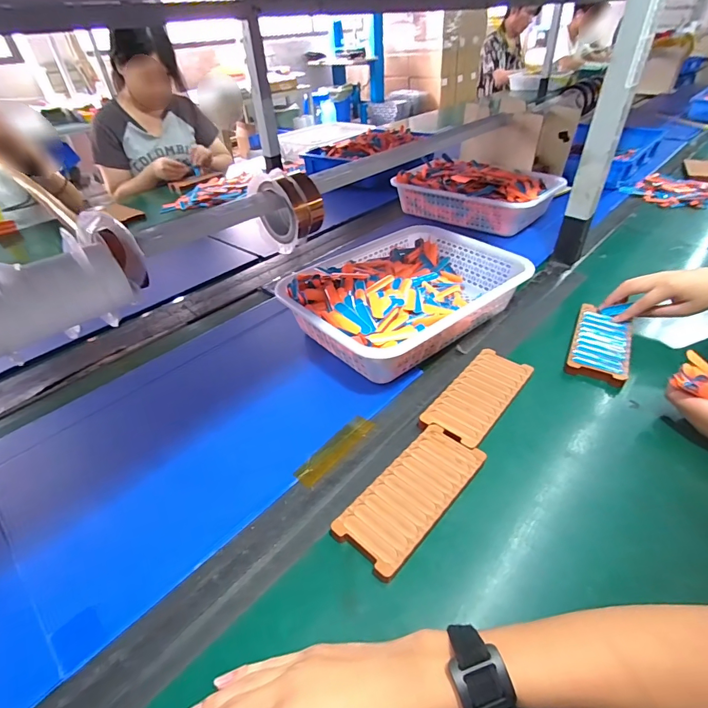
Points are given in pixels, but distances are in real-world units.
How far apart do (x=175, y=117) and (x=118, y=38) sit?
0.778 ft

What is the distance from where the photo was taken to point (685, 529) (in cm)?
38.0

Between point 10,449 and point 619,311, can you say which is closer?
point 10,449

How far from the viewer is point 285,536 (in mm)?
389

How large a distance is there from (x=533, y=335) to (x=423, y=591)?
1.372 feet

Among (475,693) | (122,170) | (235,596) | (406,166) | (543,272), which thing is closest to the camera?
(475,693)

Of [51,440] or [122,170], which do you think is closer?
[51,440]

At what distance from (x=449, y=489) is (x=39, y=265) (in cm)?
50.5

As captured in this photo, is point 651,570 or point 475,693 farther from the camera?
point 651,570

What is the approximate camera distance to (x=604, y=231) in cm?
89.0

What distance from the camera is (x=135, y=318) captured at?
704mm

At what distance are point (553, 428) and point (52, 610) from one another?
1.802 feet

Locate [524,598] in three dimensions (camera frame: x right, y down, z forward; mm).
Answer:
(150, 215, 346)

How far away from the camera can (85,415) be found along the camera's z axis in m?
0.534

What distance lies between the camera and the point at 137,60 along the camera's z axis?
3.918ft

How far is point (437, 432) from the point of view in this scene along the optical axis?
46.7cm

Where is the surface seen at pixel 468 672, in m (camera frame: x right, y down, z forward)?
(0.074, 0.207, 0.254)

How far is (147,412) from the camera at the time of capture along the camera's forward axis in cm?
53.8

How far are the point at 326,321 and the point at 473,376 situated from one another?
0.689ft

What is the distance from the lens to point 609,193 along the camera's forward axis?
3.452 ft

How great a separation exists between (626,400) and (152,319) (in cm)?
72.8

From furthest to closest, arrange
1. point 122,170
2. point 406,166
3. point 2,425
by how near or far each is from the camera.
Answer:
point 122,170
point 406,166
point 2,425

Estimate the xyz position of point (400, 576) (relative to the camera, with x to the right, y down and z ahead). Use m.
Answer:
(0.042, 0.204, 0.361)
